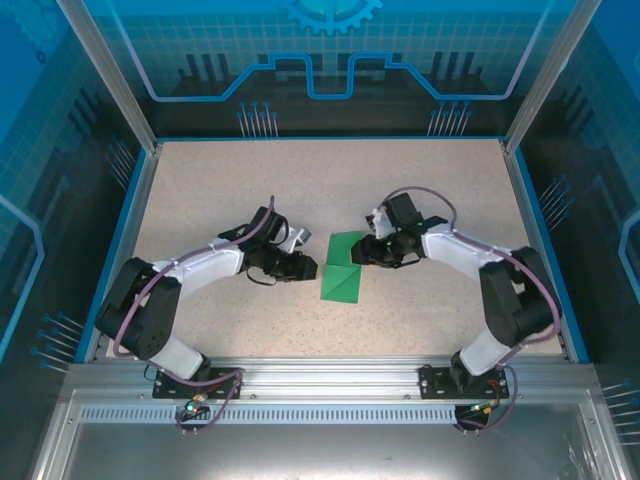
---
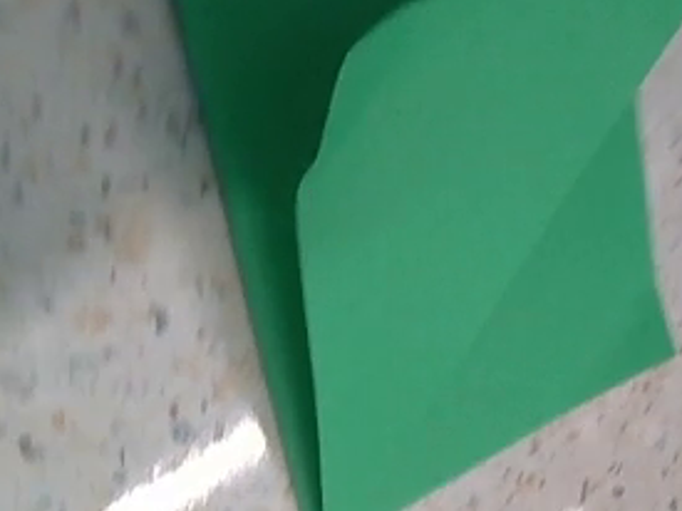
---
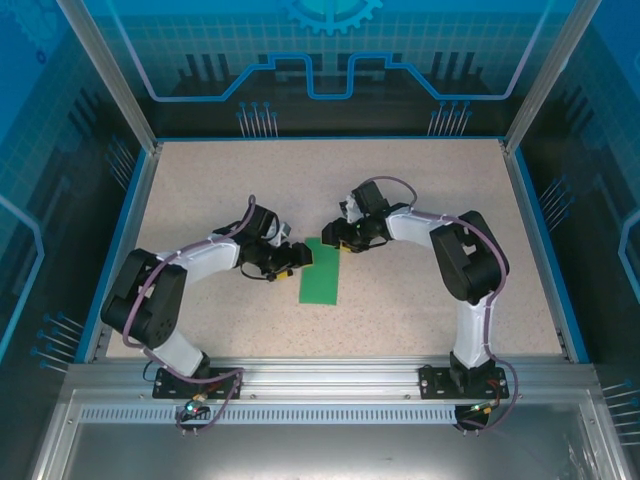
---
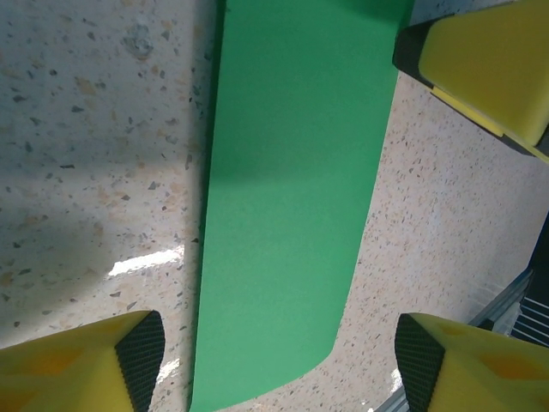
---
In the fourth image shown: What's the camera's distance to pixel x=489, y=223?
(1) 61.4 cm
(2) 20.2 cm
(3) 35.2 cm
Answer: 3
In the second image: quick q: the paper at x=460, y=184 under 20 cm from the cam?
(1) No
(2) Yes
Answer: 2
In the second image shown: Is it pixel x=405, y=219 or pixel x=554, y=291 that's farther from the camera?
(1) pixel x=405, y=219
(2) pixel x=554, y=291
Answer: 2
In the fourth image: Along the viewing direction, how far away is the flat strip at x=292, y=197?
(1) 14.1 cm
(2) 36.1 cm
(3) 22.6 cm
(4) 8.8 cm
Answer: 1
